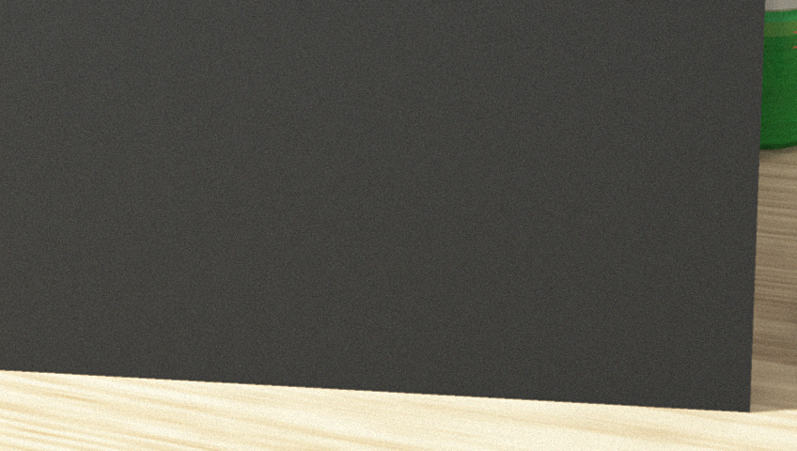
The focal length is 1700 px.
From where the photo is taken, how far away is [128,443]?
77.3cm

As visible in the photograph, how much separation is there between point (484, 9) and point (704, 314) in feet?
0.550

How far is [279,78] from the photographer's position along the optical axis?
748 millimetres

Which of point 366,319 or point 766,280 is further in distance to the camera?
point 766,280

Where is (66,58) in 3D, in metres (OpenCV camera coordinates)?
(-0.149, -0.075, 0.765)

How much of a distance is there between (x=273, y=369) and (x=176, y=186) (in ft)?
0.332

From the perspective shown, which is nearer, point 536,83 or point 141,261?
point 536,83

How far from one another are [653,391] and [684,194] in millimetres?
99

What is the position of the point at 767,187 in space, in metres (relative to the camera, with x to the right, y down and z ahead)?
(0.217, -0.022, 1.001)

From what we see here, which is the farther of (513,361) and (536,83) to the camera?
(513,361)

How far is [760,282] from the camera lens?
888 millimetres

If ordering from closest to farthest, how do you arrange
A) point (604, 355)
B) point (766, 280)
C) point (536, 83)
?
point (536, 83)
point (604, 355)
point (766, 280)

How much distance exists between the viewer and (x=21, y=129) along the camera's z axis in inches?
30.88

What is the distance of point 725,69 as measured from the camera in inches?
27.78

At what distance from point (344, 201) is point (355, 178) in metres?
0.013

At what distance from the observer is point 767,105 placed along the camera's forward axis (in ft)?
3.399

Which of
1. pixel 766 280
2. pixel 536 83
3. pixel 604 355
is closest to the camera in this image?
pixel 536 83

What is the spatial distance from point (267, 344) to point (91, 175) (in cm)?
11.4

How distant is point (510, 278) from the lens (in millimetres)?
765

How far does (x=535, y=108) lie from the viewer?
73.0 centimetres

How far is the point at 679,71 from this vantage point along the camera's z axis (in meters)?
0.710

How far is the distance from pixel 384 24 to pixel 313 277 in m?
0.129

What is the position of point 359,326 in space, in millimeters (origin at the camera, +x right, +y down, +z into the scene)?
(-18, 47, 791)
